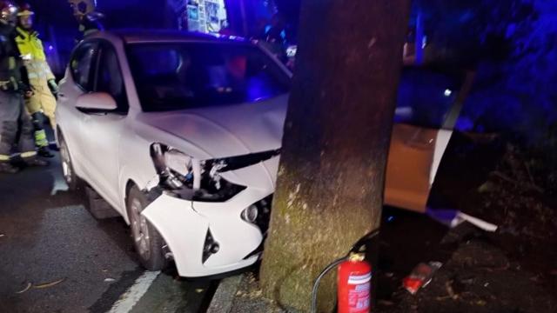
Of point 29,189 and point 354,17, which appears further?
point 29,189

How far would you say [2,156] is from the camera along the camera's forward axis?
6.15m

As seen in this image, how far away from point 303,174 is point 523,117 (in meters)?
4.06

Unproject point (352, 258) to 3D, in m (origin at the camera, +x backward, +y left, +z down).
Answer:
(-2.39, -0.40, 0.55)

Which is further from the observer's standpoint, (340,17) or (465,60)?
(465,60)

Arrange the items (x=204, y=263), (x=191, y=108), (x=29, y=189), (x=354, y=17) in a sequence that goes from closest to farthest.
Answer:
1. (x=354, y=17)
2. (x=204, y=263)
3. (x=191, y=108)
4. (x=29, y=189)

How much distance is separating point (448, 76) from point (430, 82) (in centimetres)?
16

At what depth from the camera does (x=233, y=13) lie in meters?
11.3

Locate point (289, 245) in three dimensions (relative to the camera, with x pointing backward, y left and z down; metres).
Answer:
(-2.68, -0.07, 0.54)

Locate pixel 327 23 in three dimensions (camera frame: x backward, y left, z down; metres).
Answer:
(-2.20, -0.24, -0.66)

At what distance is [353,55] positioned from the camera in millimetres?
2213

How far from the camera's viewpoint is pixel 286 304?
2793mm

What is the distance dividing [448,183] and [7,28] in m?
6.08

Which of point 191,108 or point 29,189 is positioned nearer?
point 191,108

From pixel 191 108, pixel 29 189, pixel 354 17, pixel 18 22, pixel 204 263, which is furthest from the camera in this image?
pixel 18 22

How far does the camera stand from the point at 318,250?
2.61 meters

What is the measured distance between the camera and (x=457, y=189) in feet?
16.2

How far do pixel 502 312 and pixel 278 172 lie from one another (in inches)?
67.2

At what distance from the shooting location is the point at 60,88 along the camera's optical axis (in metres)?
5.19

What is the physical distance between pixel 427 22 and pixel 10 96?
6230 millimetres

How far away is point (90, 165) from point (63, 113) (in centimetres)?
101

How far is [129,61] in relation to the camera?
146 inches

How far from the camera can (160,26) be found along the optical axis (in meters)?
18.0
